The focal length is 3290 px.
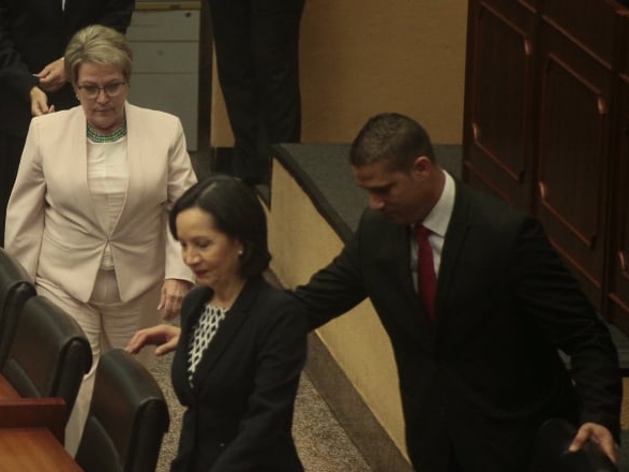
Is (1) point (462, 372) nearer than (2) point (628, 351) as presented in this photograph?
Yes

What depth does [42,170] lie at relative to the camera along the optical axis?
8.60m

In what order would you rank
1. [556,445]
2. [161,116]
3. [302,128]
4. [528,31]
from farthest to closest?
1. [302,128]
2. [528,31]
3. [161,116]
4. [556,445]

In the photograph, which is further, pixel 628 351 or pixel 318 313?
pixel 628 351

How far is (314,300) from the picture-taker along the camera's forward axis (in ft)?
22.6

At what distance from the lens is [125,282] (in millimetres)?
8613

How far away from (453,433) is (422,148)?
27.3 inches

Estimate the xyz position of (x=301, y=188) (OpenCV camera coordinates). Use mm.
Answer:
(-49, -181, 12484)

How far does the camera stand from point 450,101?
15600 mm

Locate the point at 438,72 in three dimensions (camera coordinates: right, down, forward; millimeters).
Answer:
(587, -772, 15553)

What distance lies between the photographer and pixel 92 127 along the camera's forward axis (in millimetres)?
8472

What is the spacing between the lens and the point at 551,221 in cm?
1013

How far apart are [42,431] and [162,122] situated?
193 centimetres

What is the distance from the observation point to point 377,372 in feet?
32.7

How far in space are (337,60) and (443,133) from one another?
63 cm

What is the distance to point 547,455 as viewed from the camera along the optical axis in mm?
5926

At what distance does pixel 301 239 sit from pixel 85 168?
4.08 meters

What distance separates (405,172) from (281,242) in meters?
7.15

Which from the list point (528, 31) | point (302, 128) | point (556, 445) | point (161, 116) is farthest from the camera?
point (302, 128)

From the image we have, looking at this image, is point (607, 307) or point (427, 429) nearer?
point (427, 429)

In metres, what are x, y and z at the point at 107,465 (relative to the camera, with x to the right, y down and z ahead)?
(-0.41, 0.46, 6.59)

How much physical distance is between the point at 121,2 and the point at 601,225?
2172 mm

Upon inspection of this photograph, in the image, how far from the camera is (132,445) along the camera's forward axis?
20.7 ft
